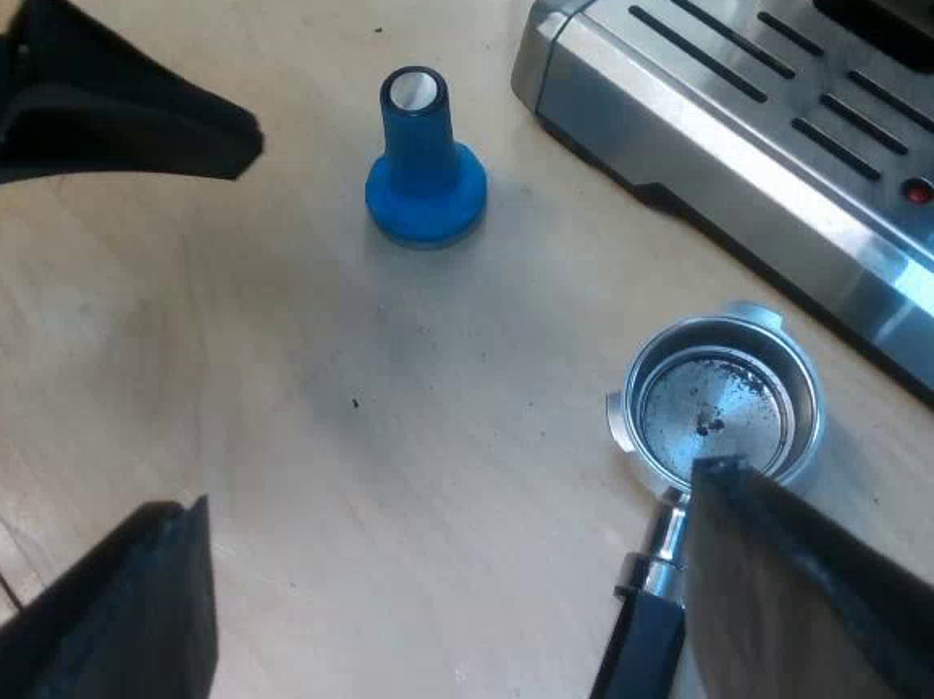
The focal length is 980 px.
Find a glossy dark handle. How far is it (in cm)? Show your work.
Location: (640, 659)
Endpoints: (610, 642), (676, 665)
Size in pixels = sqrt((676 - 610)**2 + (665 - 642)**2) = 70 px
Physical size ~ 2.0 cm
Distance = focal length * physical size / size in pixels = 980 * 2.0 / 70 = 28.0 cm
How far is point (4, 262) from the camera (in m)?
0.426
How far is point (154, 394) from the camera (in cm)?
39.0
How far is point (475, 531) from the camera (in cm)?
35.4
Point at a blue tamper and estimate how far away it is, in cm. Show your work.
Location: (425, 186)
Endpoints: (426, 68), (426, 246)
Size in pixels = 246 - 68 = 178 px
Physical size ~ 7.3 cm
Distance = focal length * physical size / size in pixels = 980 * 7.3 / 178 = 40.2 cm
